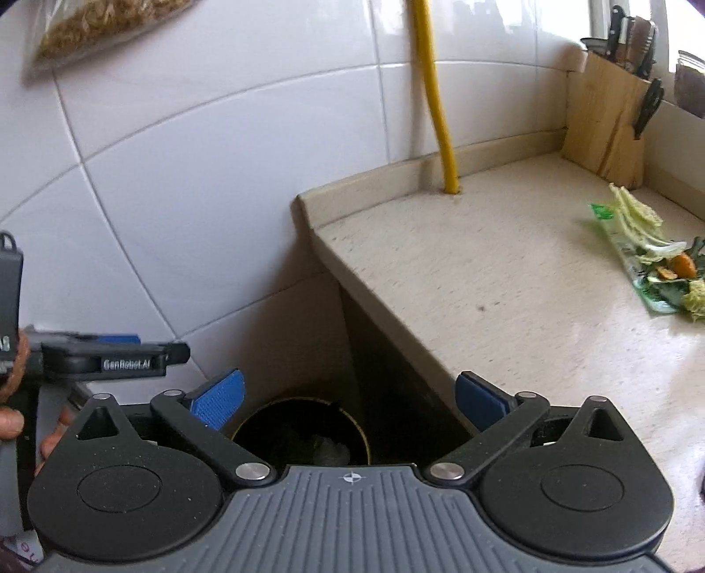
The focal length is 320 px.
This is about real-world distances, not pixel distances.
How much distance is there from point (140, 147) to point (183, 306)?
19.6 centimetres

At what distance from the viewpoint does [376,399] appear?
56.1cm

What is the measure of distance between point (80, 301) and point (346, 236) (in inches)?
12.84

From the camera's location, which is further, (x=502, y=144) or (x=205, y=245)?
(x=502, y=144)

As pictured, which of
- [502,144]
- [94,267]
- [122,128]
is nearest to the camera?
[122,128]

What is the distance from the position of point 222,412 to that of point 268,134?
0.29 metres

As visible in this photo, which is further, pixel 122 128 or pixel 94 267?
pixel 94 267

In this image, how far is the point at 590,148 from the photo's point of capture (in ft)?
1.36

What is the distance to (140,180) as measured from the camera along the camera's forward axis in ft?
0.87

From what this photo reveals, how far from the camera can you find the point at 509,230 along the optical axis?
33.6cm

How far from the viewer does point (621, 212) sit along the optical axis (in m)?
0.27

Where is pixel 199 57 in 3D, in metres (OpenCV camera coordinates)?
(-0.145, -0.225, 0.225)

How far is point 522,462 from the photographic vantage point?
2.19 inches

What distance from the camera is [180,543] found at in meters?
0.04

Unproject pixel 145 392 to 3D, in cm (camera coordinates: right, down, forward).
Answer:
(-29.9, 13.7, 39.5)

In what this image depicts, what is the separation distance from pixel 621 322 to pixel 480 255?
0.508ft

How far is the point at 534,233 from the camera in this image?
32.4 centimetres

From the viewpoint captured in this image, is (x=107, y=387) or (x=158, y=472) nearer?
(x=158, y=472)

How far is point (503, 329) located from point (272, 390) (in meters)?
0.40

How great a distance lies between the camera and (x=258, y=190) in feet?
1.11

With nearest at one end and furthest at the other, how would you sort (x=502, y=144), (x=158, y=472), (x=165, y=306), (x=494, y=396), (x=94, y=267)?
(x=158, y=472), (x=494, y=396), (x=94, y=267), (x=165, y=306), (x=502, y=144)

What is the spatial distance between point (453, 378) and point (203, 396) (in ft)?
0.57

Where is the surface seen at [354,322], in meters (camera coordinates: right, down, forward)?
(0.001, 0.036, 0.478)
